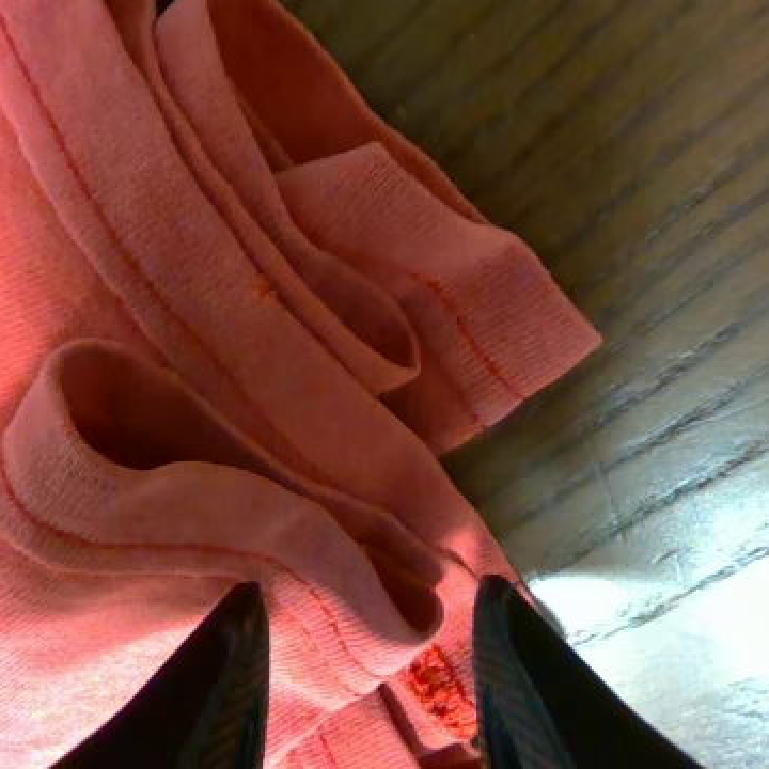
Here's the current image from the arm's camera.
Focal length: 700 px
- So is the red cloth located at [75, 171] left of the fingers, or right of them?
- Left.
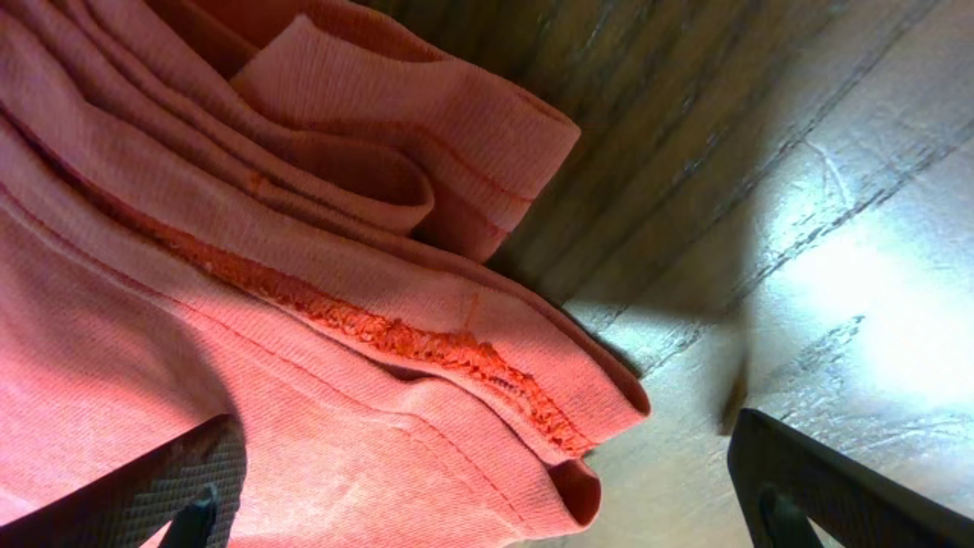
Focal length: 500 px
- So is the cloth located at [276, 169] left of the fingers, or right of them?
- Left.
